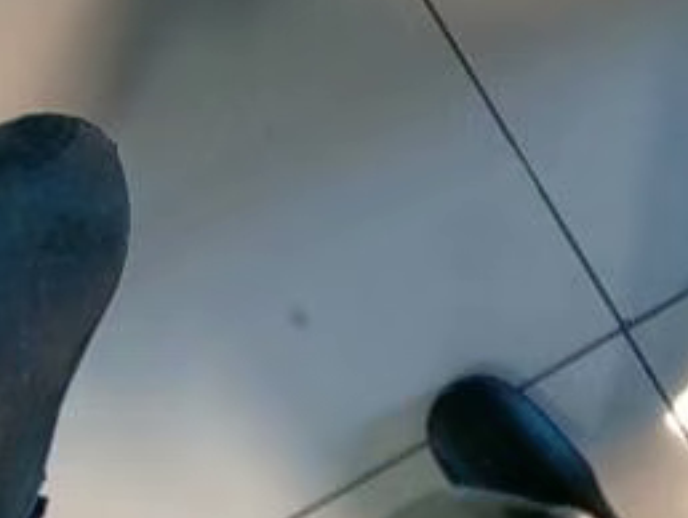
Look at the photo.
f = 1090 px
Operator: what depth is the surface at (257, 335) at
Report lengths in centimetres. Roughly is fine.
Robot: 66 centimetres
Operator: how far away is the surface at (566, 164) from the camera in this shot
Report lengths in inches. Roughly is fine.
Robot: 25 inches
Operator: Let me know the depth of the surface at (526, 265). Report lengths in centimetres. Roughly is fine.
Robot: 64 centimetres
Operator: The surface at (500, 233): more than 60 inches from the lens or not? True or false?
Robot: false
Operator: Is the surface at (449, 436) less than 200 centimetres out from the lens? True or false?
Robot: true
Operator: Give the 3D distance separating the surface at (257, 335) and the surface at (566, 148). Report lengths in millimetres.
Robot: 215 millimetres
